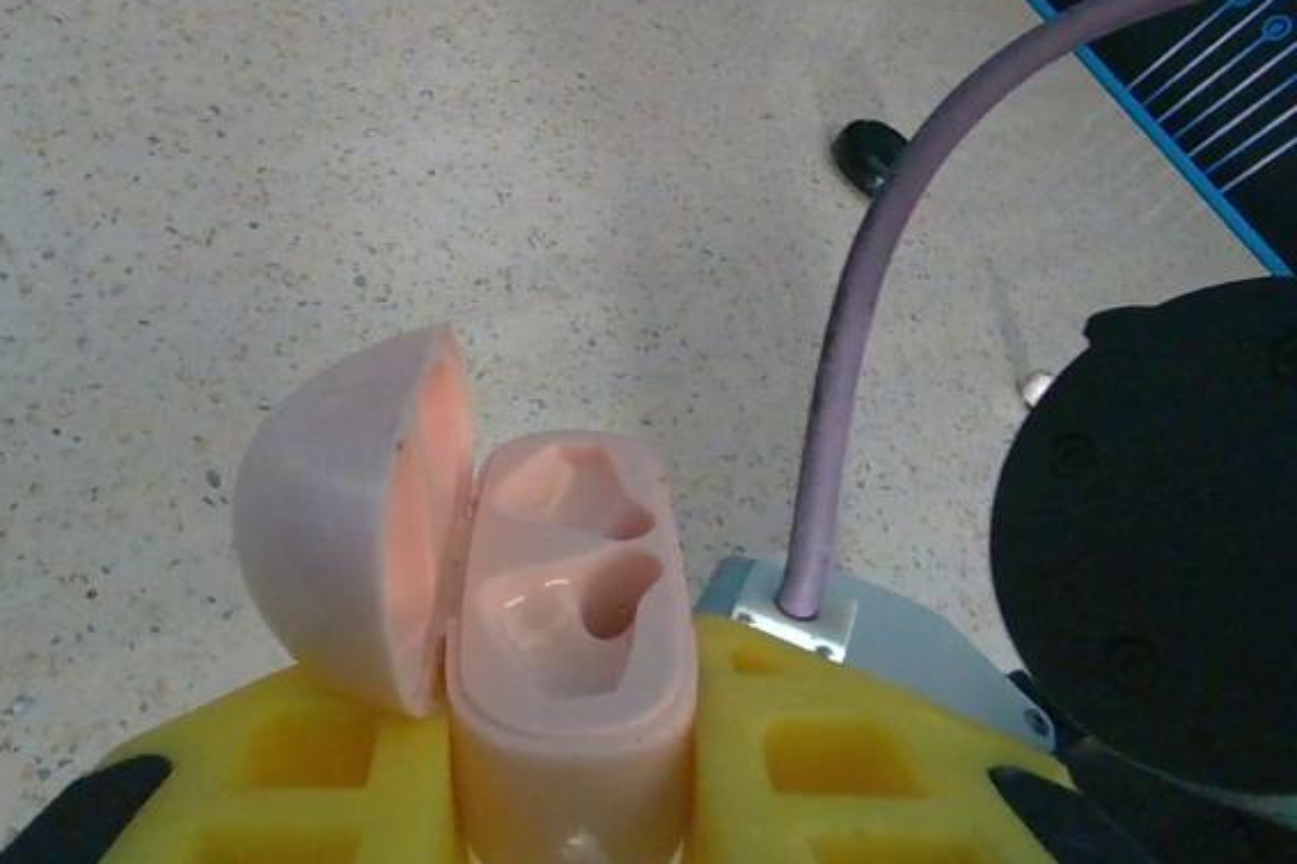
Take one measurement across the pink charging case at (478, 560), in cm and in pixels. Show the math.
True size ≈ 4.4 cm
Opposite edges: (313, 378), (688, 793)
Apparent size = √((688 − 313)² + (793 − 378)²) = 559 px
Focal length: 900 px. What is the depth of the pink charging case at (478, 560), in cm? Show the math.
Depth = focal length × true size ÷ apparent size = 900 × 4.4 ÷ 559 = 7.1 cm
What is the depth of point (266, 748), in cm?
6.7
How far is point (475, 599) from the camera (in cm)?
7.3
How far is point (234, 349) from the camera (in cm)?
26.8
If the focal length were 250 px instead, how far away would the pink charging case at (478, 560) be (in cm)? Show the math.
Depth = focal length × true size ÷ apparent size = 250 × 4.4 ÷ 559 = 2.0 cm
